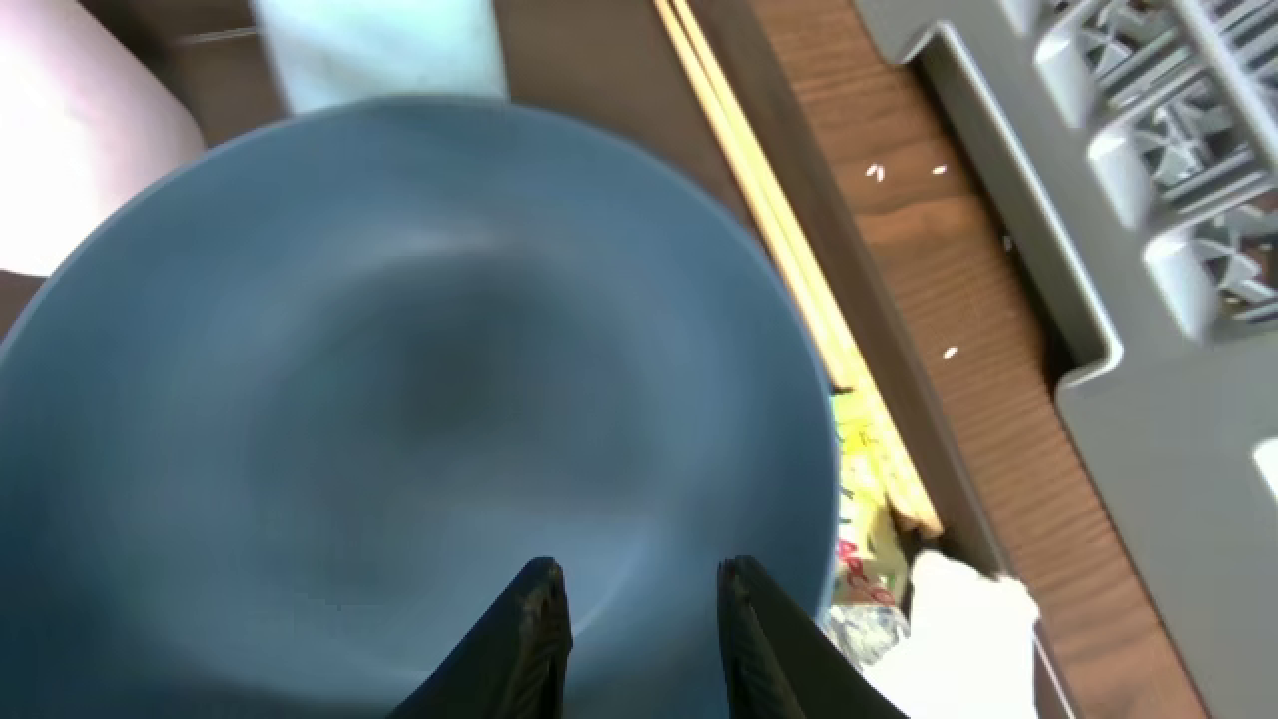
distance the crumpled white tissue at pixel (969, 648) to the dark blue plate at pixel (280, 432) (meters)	0.211
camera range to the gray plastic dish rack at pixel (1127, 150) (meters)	0.212
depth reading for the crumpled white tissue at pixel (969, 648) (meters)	0.184
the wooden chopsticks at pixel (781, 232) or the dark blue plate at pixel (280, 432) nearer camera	dark blue plate
